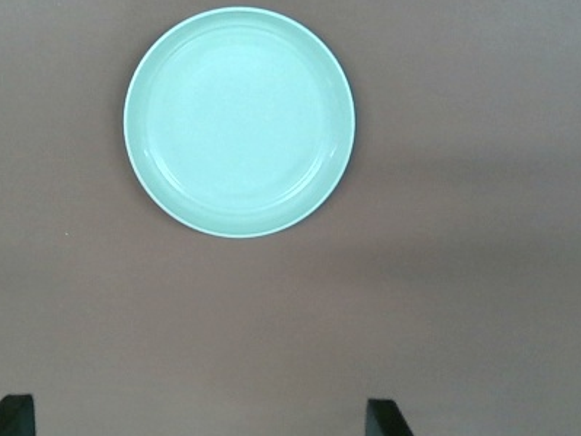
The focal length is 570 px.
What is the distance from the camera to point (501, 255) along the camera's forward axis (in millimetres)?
565

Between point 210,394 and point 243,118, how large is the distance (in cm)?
28.8

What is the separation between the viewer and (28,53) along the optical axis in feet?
1.530

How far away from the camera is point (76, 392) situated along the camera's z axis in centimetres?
57.1

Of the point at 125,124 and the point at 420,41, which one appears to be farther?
the point at 420,41

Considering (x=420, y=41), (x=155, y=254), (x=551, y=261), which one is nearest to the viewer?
(x=420, y=41)

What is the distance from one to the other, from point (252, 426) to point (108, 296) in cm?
20.8

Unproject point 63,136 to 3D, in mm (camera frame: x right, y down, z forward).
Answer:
(-204, -73, 490)

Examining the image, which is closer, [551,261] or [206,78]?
[206,78]

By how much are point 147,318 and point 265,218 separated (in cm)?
15.9

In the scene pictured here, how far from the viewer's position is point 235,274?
546 millimetres

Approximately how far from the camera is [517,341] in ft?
1.957

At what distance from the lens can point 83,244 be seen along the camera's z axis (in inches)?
20.59

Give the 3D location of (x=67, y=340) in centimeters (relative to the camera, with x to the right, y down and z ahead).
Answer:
(-22.4, 12.3, 55.2)

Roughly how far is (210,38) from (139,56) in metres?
0.065

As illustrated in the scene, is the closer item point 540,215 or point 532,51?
point 532,51

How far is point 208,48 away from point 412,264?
28.0cm

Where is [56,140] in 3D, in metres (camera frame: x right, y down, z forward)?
(-0.212, -0.070, 0.491)

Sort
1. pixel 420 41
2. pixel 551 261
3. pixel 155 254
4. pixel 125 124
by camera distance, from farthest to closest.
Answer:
pixel 551 261 → pixel 155 254 → pixel 420 41 → pixel 125 124

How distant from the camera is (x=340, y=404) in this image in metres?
0.602

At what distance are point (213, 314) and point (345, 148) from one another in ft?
0.685

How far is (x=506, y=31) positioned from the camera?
0.500 m

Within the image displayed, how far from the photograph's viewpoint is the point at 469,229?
0.554 m
